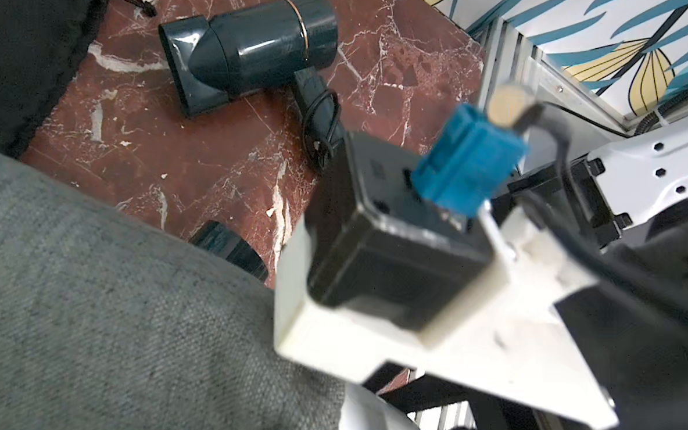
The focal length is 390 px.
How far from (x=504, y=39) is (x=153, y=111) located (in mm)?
506

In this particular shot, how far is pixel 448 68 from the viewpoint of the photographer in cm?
55.4

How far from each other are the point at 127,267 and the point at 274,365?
0.045 metres

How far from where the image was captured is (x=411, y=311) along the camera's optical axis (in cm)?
8.0

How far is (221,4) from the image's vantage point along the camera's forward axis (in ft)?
1.361

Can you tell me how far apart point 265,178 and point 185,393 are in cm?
31.1

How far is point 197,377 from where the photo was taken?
0.086 m

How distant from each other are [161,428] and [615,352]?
12.8cm

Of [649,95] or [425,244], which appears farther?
[649,95]

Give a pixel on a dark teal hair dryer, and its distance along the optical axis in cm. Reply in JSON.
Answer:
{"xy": [250, 56], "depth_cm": 34.6}

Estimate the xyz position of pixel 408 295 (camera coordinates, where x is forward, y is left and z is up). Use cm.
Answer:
(7.8, -1.2, -1.5)

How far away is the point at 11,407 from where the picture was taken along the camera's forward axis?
0.272 feet

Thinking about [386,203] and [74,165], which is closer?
[386,203]

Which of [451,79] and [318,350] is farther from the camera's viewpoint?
[451,79]

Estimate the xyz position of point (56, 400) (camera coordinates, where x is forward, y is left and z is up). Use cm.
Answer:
(8.3, 7.0, -4.2)

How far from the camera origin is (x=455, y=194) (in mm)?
84

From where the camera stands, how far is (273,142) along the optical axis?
1.316ft

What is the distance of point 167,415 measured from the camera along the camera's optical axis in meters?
0.085
